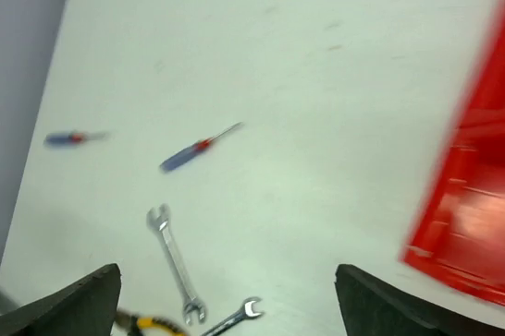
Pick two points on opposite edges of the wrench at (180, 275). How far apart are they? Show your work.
Physical size ≈ 14.1 cm
Opposite edges: (158, 215), (194, 311)
Size in the image = √((194 − 158)² + (311 − 215)²) = 103 px
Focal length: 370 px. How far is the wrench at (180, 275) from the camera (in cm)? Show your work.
Depth = focal length × physical size ÷ size in the image = 370 × 14.1 ÷ 103 = 50.7 cm
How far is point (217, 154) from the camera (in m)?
0.47
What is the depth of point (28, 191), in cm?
69.9
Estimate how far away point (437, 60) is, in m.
0.34
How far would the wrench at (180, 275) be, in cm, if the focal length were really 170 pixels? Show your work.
Depth = focal length × physical size ÷ size in the image = 170 × 14.1 ÷ 103 = 23.3 cm
